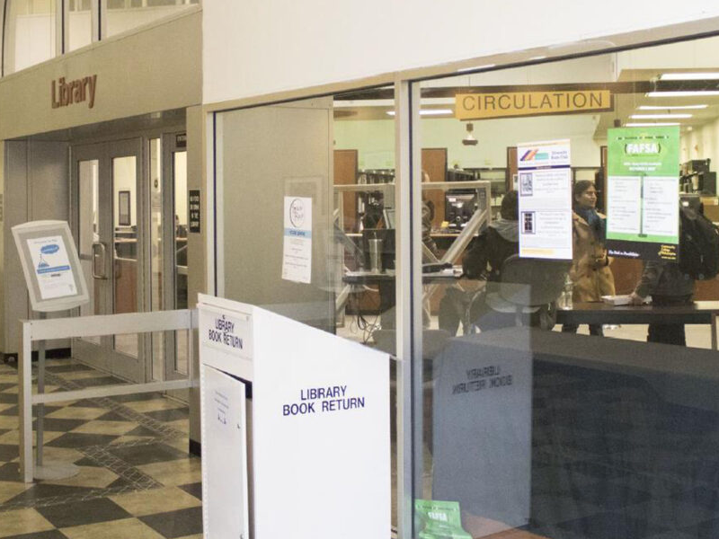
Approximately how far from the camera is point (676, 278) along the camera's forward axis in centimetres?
300

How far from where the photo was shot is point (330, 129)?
439 centimetres

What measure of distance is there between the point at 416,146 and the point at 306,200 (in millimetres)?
1137

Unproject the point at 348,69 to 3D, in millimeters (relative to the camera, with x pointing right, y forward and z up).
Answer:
(-44, 4011, 775)

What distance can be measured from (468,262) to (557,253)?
0.46m

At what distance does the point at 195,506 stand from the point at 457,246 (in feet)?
6.28

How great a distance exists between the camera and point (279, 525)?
3.02 m

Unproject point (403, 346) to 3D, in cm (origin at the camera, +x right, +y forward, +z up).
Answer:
(16, 374, -28)

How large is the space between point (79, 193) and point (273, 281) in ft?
14.6

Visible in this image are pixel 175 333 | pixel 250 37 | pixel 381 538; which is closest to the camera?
pixel 381 538

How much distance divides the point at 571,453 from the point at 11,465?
3.31m

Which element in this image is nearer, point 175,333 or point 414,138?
point 414,138

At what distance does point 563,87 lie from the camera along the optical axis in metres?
3.20

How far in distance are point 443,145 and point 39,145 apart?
6327mm

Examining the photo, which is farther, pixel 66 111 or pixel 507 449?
pixel 66 111

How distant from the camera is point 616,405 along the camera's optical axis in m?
3.24

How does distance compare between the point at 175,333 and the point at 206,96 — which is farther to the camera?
the point at 175,333

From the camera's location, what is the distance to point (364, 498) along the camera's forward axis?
3.23 metres

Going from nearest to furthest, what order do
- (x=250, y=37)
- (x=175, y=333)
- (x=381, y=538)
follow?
(x=381, y=538), (x=250, y=37), (x=175, y=333)

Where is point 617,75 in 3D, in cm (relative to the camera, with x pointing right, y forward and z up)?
(74, 303, 56)

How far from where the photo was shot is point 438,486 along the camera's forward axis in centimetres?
383

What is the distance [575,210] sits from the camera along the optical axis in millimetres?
3237

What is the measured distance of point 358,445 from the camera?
10.5 ft
